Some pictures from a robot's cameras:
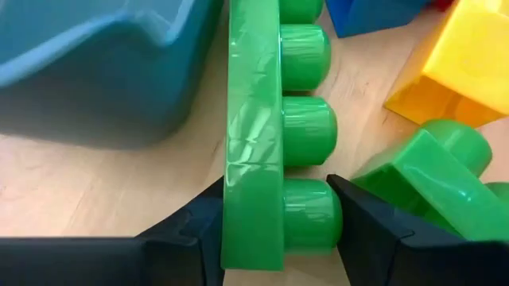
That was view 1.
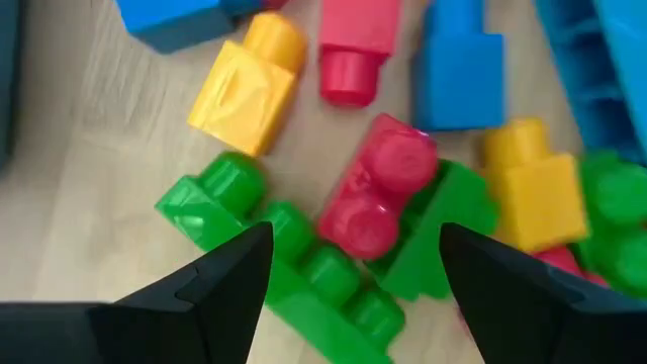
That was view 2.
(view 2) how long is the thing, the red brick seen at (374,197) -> I make the red brick seen at (374,197) about 5.6 centimeters.
